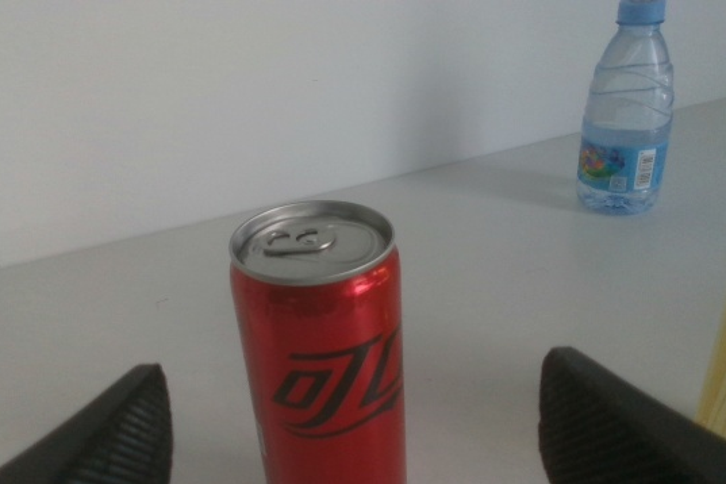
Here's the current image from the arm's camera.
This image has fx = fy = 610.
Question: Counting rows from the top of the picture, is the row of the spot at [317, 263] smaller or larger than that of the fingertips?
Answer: smaller

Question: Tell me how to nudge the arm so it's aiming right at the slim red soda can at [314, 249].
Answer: 0.012 m left and 0.001 m up

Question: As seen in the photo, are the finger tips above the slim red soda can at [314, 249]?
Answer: no

